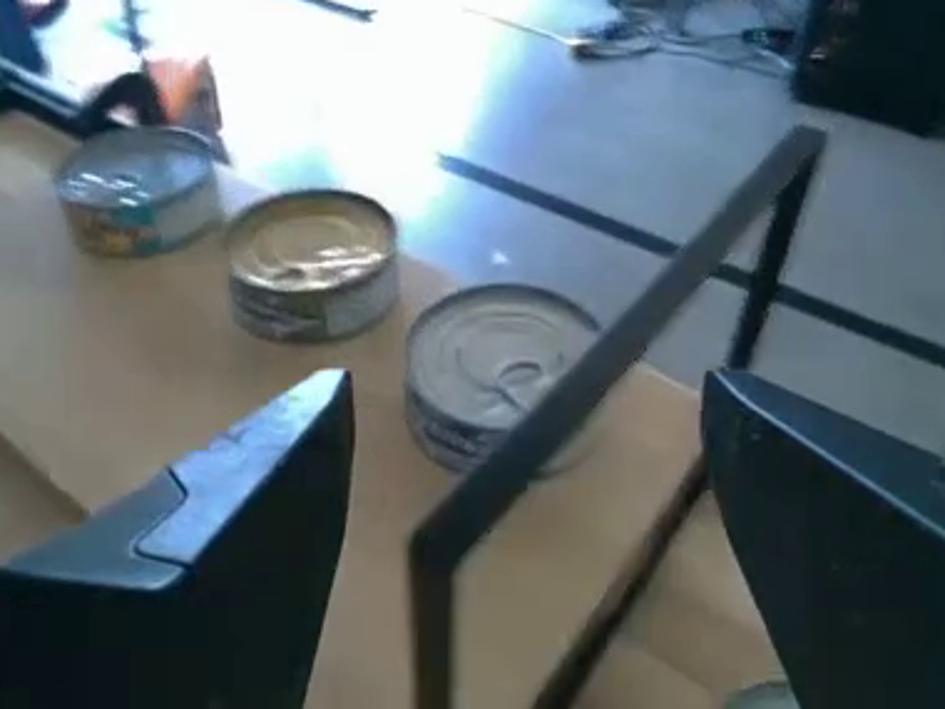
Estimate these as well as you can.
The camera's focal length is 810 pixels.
### Compute the distance from the fingertips to the teal-banded tin seen at (x=135, y=182). (in centimeters)
37.1cm

